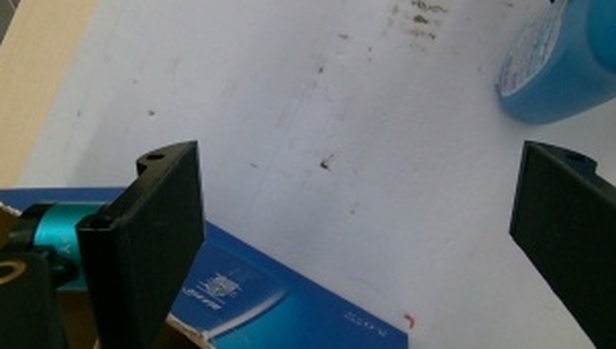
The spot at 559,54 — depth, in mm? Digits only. 203
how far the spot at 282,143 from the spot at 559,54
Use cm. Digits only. 21.1
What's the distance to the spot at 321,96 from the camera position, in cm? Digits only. 35.3
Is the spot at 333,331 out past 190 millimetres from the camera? Yes
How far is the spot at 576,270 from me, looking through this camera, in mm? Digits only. 84
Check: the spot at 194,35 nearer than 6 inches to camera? No
